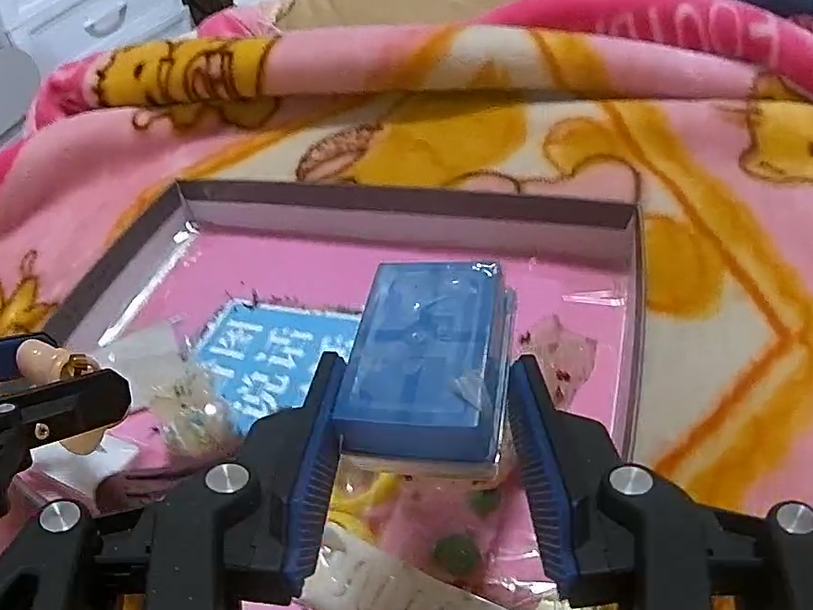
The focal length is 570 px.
[request] How wide does the small blue box near column 424, row 375 measure in cm?
[reply] 3.1 centimetres
[request] What depth would a depth sensor at the camera report for the small blue box near column 424, row 375 in cm?
[reply] 10.6 centimetres
